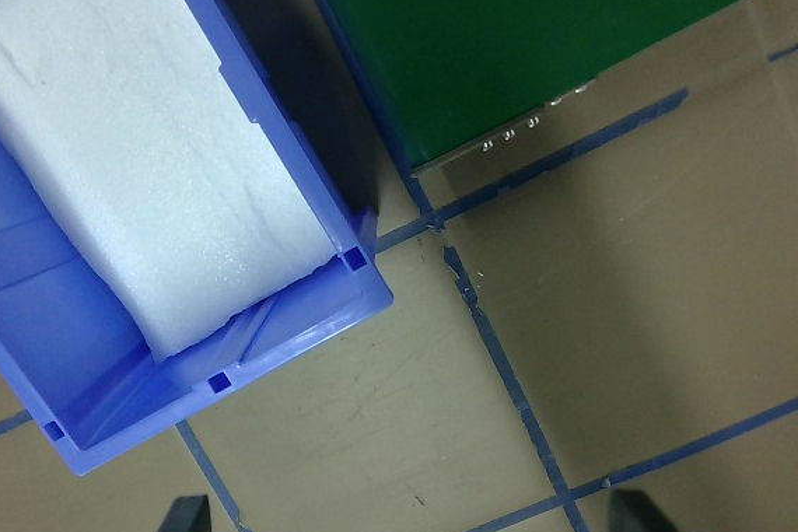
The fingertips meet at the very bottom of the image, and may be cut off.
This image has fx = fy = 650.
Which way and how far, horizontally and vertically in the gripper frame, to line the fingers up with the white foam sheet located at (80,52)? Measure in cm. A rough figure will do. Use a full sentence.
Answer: To center the white foam sheet located at (80,52) on the tool axis, the gripper moves 18 cm to the left and 17 cm up.
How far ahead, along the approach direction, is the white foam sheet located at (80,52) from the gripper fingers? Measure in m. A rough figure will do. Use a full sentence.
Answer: Depth-wise, along the approach, the white foam sheet located at (80,52) lies in front of the fingers by 0.26 m.
